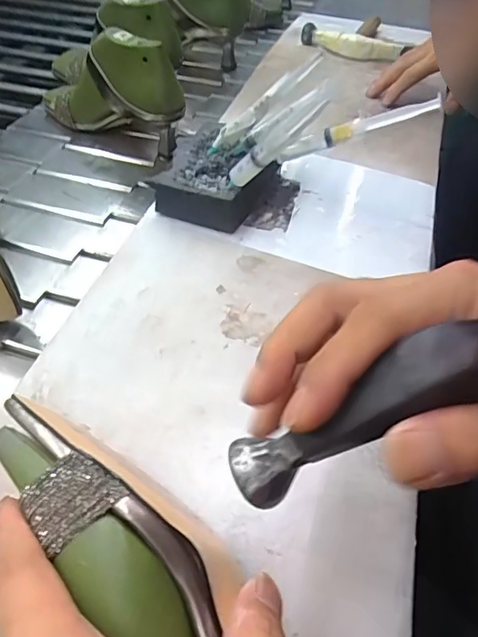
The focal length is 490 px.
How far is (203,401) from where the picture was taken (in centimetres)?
31.0

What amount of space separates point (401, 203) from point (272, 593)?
37.5 centimetres

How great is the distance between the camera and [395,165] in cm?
51.5

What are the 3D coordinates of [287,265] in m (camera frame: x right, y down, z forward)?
(0.040, -0.043, 0.401)

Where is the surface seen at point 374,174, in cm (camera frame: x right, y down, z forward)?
(13.6, -14.5, 49.6)

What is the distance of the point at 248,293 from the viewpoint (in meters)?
0.37

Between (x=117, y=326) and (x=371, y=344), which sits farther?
(x=117, y=326)

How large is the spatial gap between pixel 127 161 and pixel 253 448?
1.686 ft

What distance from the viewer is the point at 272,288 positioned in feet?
1.24

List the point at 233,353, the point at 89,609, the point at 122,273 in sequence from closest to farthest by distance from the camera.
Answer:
the point at 89,609
the point at 233,353
the point at 122,273

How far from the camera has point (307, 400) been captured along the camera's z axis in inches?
6.69

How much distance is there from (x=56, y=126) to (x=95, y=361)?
1.532 ft

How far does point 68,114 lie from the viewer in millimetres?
646

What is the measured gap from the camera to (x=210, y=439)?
0.29 m

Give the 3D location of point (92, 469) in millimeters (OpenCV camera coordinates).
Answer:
(-57, 59, 192)

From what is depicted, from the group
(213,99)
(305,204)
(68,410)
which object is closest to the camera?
(68,410)

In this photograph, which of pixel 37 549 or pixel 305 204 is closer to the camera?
pixel 37 549

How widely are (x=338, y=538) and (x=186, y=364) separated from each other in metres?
0.14

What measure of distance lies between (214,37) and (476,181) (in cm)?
47.0

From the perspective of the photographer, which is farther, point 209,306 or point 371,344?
point 209,306

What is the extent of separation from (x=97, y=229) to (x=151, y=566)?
1.303 ft

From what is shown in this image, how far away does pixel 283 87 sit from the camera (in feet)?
1.45

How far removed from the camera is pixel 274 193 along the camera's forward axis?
1.511 feet
